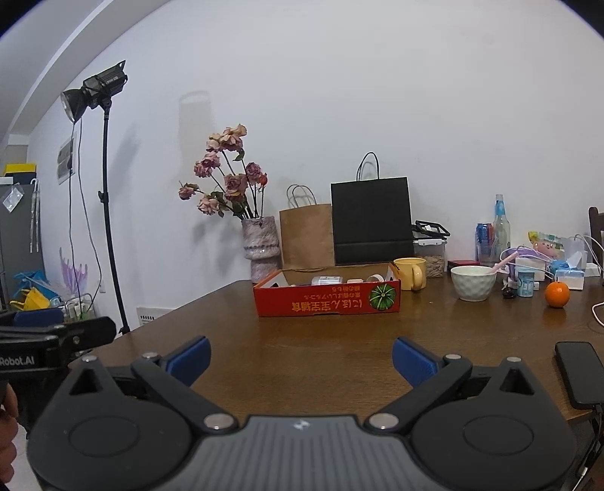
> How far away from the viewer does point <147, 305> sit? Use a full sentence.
From where the picture was taken, point <147, 305> is about 1414 millimeters away.
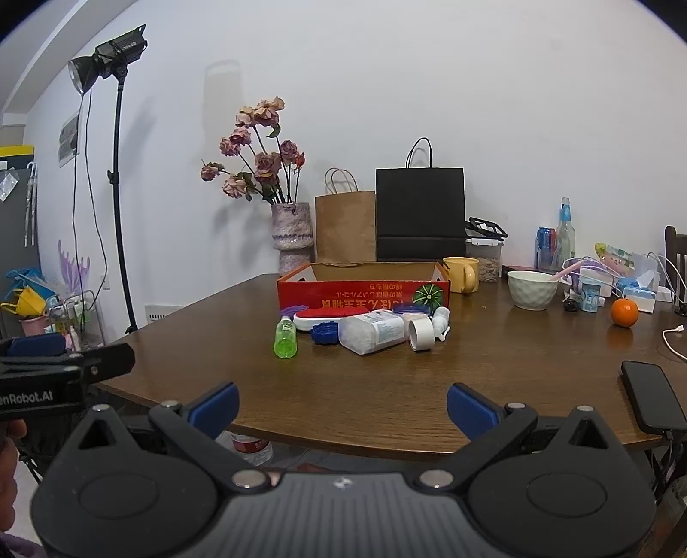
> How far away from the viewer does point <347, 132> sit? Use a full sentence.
From where the picture was taken, point <347, 132> is about 935 millimeters away.
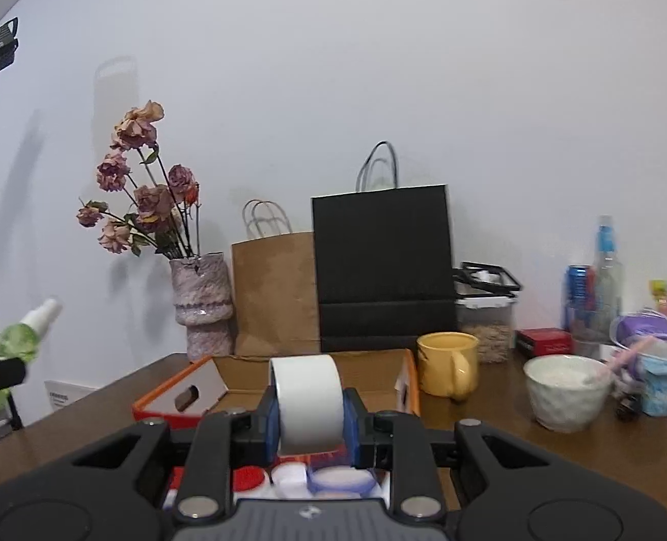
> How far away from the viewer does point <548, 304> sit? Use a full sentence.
From where the picture was taken, point <548, 304> is about 703 millimeters away.
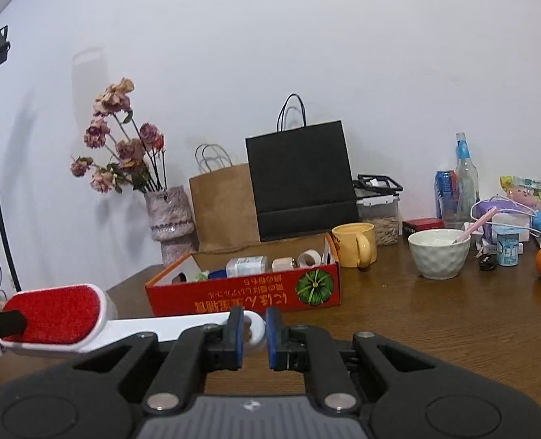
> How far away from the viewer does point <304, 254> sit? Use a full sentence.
From where the picture was taken, point <304, 254> is about 637 millimeters away.
